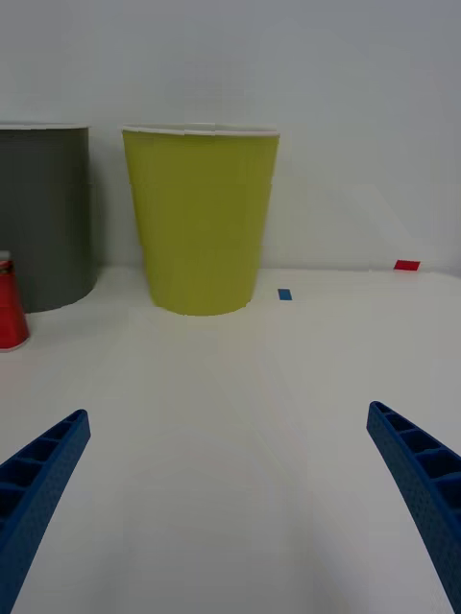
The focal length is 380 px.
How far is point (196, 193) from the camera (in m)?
0.43
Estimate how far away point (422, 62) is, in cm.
53.4
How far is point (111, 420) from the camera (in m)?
0.34
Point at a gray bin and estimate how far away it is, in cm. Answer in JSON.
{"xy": [43, 221], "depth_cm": 45.7}
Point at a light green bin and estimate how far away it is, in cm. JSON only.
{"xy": [203, 221], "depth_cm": 44.8}
